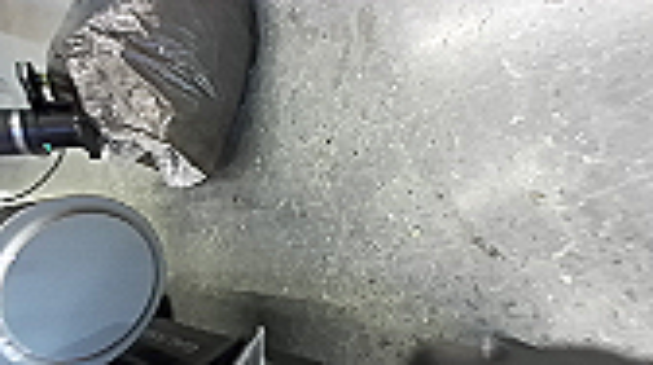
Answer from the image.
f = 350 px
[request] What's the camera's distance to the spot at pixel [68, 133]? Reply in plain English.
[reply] From the viewpoint of this photo, the spot at pixel [68, 133] is 484 millimeters away.
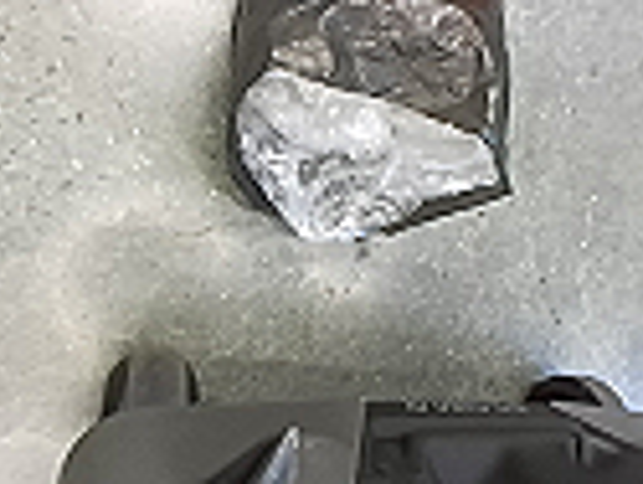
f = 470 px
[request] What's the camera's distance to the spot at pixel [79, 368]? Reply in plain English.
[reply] From the viewpoint of this photo, the spot at pixel [79, 368] is 507 millimeters away.
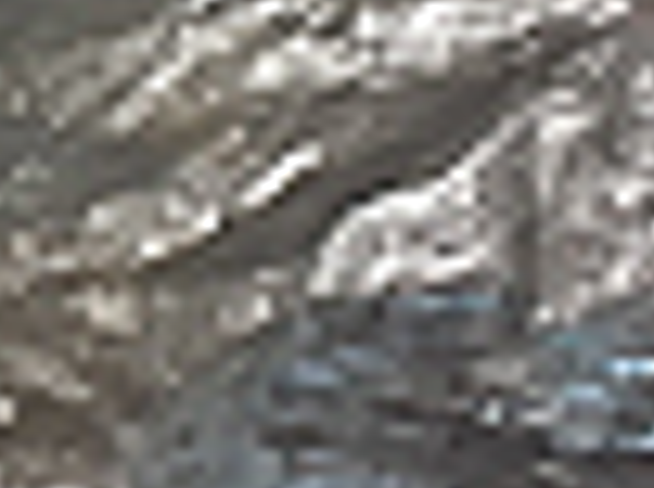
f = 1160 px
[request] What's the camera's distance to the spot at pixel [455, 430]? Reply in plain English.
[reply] From the viewpoint of this photo, the spot at pixel [455, 430] is 161 millimeters away.
